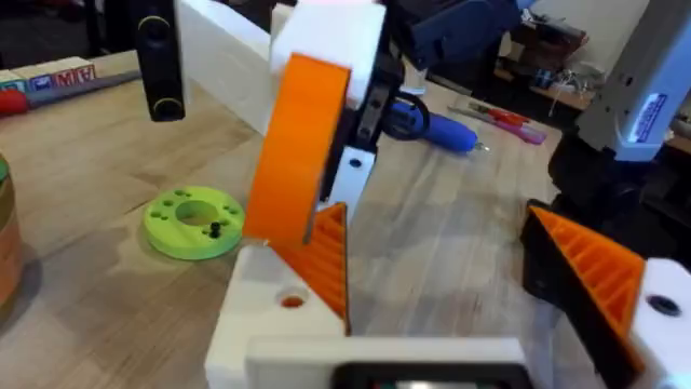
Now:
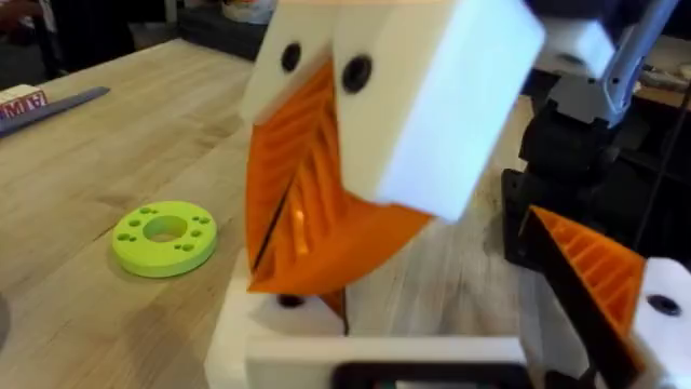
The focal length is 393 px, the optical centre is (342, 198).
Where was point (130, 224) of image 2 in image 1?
[164, 203]
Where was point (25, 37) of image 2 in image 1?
[73, 14]
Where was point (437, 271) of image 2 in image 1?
[454, 290]
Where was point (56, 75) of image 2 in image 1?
[99, 53]
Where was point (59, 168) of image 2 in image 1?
[101, 140]
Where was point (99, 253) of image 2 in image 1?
[131, 227]
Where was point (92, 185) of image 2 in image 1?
[129, 161]
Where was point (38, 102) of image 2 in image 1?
[87, 75]
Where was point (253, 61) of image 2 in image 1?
hidden
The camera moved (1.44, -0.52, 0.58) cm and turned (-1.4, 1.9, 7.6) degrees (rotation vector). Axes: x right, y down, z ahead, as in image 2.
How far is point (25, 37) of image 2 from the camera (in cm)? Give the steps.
In image 1: (73, 14)
Lens distortion: small
With the camera's turn undone = (73, 14) rotated by (1.4, -1.9, -7.6) degrees = (27, 37)
Parallax in x = 27 - 25 = 2 px, too small to triangulate
Depth ≈ 279.2 cm
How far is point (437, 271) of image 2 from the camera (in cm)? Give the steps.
In image 1: (454, 290)
Lens distortion: small
With the camera's turn undone = (454, 290) rotated by (1.4, -1.9, -7.6) degrees = (450, 265)
Parallax in x = 450 - 437 = 13 px
Pixels from centre = 450 - 342 = 108 px
Depth = (focal length * move right - pixels from centre * move ahead) / parallax = (393 * 1.44 - 108 * 0.58) / 13 = (565.92 - 62.64) / 13 = 503.28 / 13 = 38.7 cm
